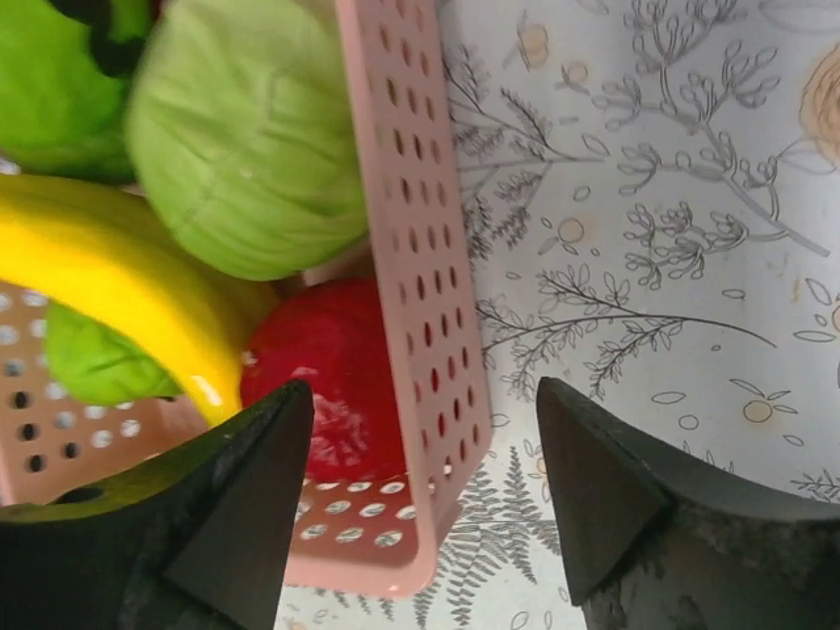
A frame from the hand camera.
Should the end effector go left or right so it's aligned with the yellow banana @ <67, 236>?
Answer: Left.
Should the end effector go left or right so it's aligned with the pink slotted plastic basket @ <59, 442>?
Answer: Left.
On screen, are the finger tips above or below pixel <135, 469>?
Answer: Above.
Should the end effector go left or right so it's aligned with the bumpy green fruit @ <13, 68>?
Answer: Left.
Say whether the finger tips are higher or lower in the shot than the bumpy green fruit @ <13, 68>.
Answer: Lower.
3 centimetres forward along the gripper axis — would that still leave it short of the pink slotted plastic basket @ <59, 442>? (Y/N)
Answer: Y.
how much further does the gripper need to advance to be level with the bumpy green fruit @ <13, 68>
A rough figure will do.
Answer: 7 centimetres.
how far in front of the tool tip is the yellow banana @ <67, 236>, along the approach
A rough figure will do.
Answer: 6 centimetres.
